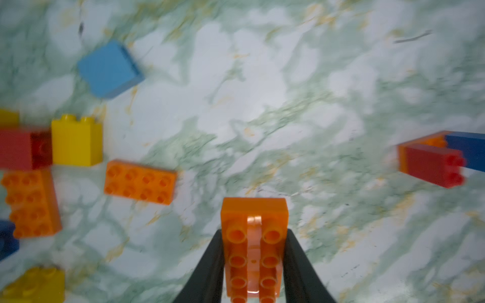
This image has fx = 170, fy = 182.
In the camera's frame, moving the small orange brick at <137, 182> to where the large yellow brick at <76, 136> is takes 4 centimeters left, 4 centimeters up and 2 centimeters back.
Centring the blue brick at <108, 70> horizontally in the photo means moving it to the right.
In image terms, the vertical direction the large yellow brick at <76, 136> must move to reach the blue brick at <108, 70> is up.
